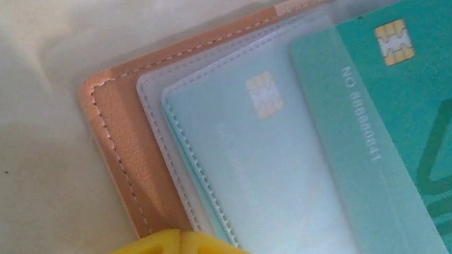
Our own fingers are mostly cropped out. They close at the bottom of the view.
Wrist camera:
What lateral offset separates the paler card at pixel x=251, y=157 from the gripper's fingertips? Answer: right 1.8 cm
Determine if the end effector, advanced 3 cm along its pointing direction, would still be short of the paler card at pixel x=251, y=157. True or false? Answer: false
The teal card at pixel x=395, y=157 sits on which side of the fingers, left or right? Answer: right
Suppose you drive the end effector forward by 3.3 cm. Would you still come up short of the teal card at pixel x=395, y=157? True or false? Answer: false
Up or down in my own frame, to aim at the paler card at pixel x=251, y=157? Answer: up
